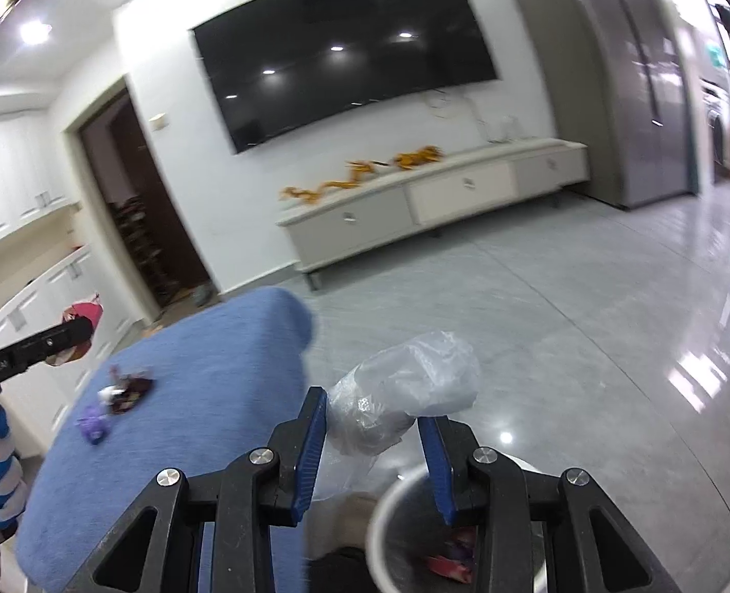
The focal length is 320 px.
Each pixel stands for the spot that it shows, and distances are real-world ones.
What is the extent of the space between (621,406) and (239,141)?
1919 millimetres

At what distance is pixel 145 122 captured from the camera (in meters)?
1.34

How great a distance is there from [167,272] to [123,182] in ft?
3.53

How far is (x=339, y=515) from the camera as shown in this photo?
1.767ft

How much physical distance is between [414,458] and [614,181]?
1839 mm

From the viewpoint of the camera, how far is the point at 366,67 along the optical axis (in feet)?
4.46

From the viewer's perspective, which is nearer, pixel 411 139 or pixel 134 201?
pixel 411 139

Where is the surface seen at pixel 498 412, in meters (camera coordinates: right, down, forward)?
(0.338, 0.289, 0.710)

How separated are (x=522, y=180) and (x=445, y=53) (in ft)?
2.81

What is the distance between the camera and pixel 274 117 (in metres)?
1.42

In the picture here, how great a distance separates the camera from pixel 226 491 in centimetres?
6.1

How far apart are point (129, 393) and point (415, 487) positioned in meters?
0.46

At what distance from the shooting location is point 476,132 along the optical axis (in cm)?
165.0

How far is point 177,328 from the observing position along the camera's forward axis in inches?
22.97

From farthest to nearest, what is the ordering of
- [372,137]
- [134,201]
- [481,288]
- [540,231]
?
[134,201] > [372,137] > [540,231] > [481,288]

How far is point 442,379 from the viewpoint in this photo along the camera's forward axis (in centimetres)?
9.6

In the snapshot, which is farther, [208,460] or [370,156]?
[370,156]

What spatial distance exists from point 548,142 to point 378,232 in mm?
1215

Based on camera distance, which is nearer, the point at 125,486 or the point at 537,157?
the point at 125,486

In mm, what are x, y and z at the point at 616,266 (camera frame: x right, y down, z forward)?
(1040, -147, 1006)

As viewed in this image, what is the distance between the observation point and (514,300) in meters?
1.06

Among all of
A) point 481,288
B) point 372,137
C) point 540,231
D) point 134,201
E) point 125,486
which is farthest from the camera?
point 134,201

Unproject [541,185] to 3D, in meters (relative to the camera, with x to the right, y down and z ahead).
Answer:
(1.017, -0.659, 1.549)
